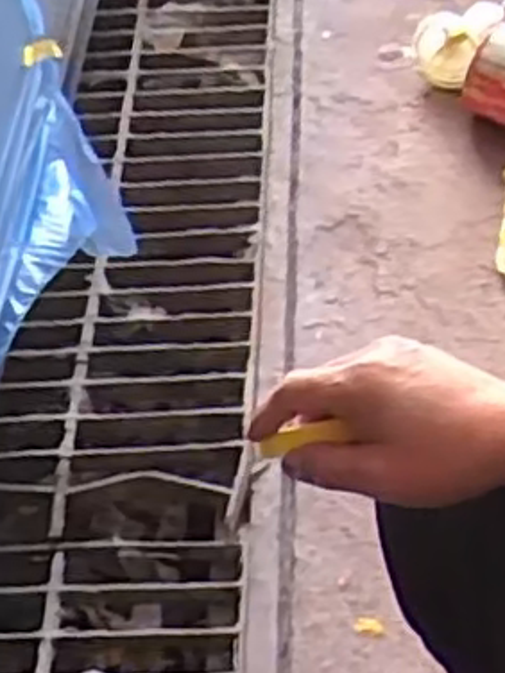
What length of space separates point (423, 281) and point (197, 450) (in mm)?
320

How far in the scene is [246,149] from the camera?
1.337m

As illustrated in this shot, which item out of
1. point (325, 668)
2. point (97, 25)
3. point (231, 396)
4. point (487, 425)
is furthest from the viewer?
point (97, 25)

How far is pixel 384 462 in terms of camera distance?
0.581 m

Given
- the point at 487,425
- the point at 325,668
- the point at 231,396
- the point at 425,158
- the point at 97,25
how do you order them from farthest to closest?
the point at 97,25
the point at 425,158
the point at 231,396
the point at 325,668
the point at 487,425

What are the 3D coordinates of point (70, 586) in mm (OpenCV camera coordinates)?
(-165, 228, 1021)

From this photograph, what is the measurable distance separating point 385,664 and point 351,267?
440 millimetres

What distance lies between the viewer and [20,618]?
100.6 centimetres

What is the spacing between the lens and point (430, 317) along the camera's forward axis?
1173mm

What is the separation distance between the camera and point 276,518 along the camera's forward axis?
1.023 meters

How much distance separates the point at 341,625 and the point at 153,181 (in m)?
0.587

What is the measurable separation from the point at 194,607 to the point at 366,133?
2.050 feet

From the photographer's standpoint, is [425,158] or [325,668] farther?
[425,158]

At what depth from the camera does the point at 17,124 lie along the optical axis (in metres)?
0.923

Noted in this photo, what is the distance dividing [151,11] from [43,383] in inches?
24.00

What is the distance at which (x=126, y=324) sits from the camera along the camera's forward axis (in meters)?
1.179

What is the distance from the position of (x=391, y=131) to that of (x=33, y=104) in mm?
529

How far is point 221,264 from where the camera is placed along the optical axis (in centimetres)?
122.8

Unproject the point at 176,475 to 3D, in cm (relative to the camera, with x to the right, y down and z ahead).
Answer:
(-7.2, 13.1, 105.8)

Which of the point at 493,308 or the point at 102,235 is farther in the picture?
the point at 493,308

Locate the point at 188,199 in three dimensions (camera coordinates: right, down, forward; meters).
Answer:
(-0.073, -0.157, 1.294)

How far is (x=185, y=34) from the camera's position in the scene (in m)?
1.476

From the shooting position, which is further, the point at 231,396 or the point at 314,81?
the point at 314,81
